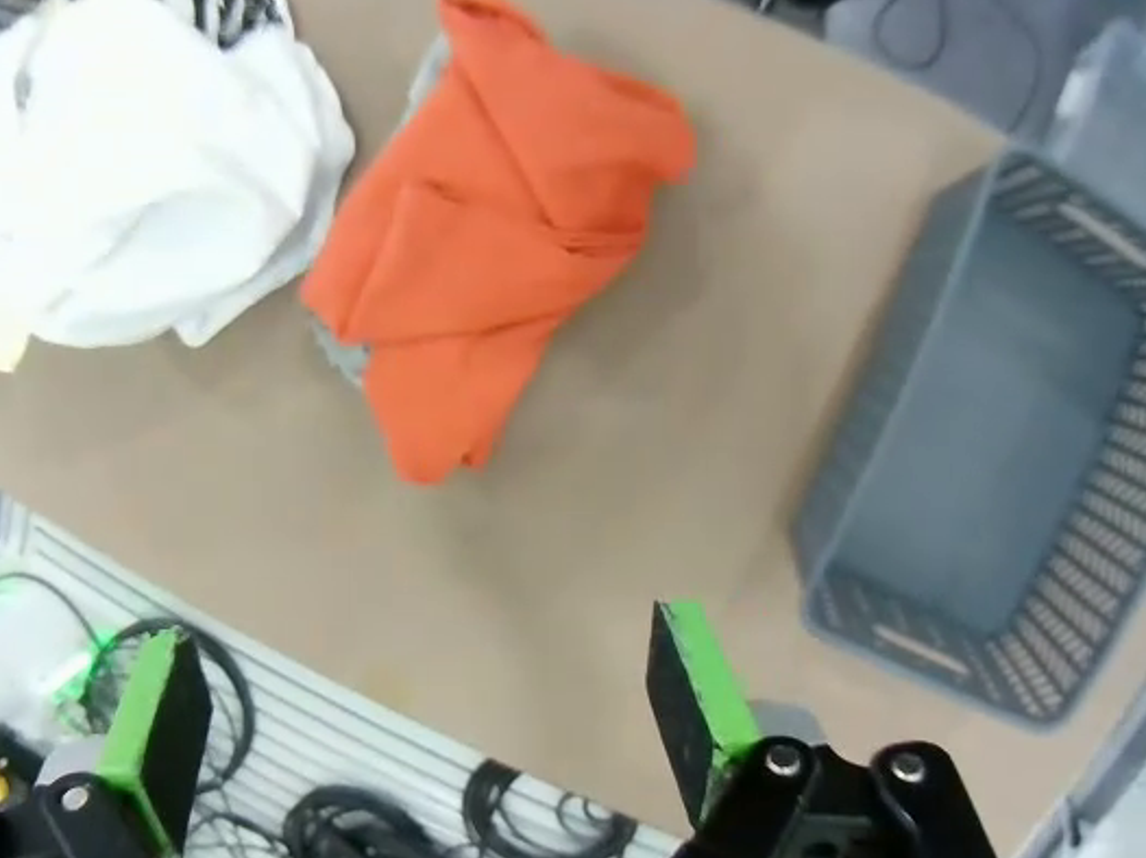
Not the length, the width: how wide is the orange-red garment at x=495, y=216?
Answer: roughly 6.3 in
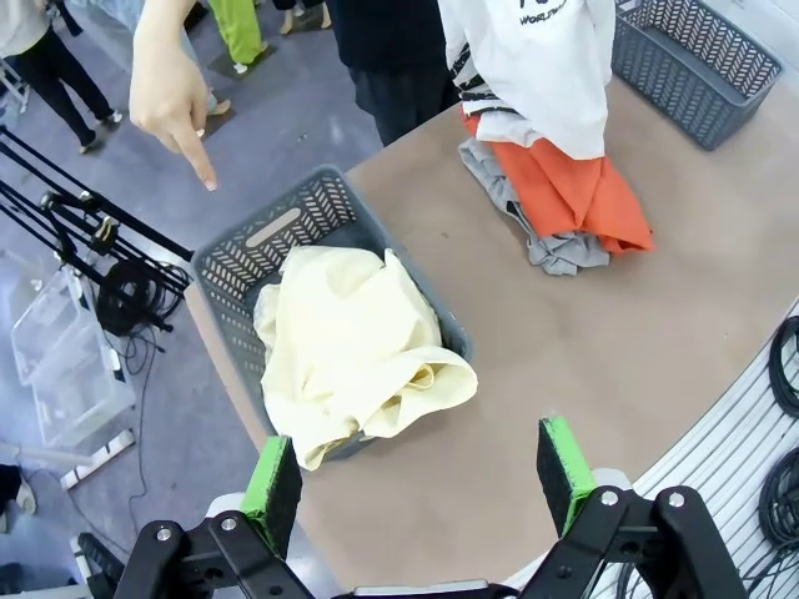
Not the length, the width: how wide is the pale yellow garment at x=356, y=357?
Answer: roughly 8.2 in
